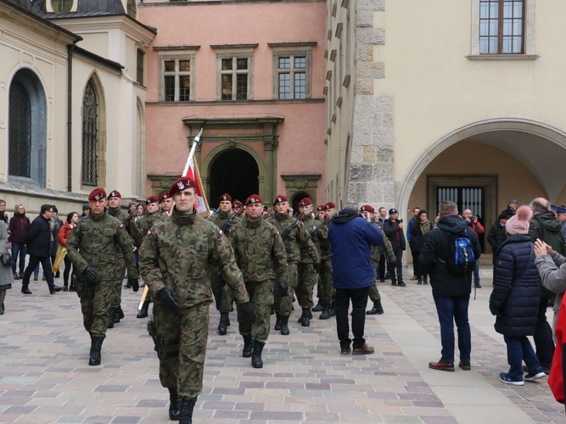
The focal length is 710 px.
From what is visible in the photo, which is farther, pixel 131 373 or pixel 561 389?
pixel 131 373

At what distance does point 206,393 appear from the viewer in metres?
6.26

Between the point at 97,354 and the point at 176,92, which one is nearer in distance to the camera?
the point at 97,354

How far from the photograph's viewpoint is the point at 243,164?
128 feet

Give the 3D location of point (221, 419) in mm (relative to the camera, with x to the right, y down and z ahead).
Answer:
(-467, 1587, 5444)

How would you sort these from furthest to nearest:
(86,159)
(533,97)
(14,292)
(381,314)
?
1. (86,159)
2. (533,97)
3. (14,292)
4. (381,314)

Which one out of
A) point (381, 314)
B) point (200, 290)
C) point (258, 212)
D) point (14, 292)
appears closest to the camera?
point (200, 290)

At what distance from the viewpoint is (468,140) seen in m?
21.4

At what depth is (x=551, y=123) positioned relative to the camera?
17.0 m

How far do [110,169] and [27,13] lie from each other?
839 cm

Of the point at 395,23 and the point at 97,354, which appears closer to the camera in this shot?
the point at 97,354

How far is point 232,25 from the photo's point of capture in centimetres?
3145

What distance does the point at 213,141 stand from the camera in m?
31.9

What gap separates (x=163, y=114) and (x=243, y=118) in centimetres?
365

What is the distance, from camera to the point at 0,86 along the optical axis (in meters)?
20.9

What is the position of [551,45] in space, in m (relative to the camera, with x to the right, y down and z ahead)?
(6.39, -3.97, 17.04)

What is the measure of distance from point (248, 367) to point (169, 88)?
2605cm

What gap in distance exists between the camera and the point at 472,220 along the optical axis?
16.0 meters

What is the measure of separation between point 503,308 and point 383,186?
34.1ft

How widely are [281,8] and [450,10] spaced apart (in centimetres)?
1528

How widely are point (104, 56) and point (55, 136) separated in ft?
20.3

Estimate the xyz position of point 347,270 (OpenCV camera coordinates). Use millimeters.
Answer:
(732, 660, 8103)

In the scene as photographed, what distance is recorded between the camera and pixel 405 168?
17.1 metres
